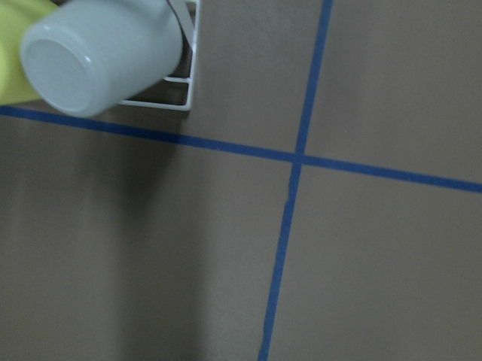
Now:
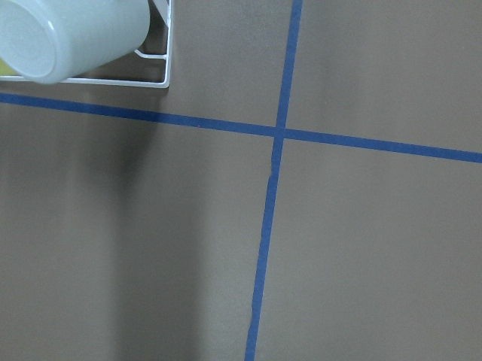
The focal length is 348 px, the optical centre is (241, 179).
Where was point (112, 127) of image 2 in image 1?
[132, 147]
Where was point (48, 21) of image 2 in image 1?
[89, 60]
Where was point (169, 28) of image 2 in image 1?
[193, 52]
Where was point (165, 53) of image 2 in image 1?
[188, 76]
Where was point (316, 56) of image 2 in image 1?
[338, 85]
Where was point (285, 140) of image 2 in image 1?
[303, 166]
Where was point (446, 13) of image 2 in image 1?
[468, 49]
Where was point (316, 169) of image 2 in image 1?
[333, 197]
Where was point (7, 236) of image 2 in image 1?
[21, 250]
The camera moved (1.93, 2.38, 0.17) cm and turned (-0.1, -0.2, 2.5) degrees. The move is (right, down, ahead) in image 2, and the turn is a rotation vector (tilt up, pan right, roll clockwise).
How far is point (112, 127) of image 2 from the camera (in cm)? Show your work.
Match in image 1: (132, 147)
Lens distortion: small
Without the rotation = (132, 147) rotated by (0.1, 0.2, -2.5) degrees = (132, 151)
Parallax in y = 151 - 127 = 24 px
Pixels from centre = 151 - 179 = -28 px
Depth = (focal length * move down - pixels from centre * move ahead) / parallax = (348 * 2.38 - (-28) * 0.17) / 24 = (828.24 - (-4.76)) / 24 = 833 / 24 = 34.7 cm
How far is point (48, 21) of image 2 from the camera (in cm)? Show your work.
Match in image 1: (89, 60)
Lens distortion: small
Without the rotation = (89, 60) rotated by (0.1, 0.2, -2.5) degrees = (85, 66)
Parallax in y = 66 - 21 = 45 px
Pixels from centre = 66 - 179 = -113 px
Depth = (focal length * move down - pixels from centre * move ahead) / parallax = (348 * 2.38 - (-113) * 0.17) / 45 = (828.24 - (-19.21)) / 45 = 847.45 / 45 = 18.8 cm
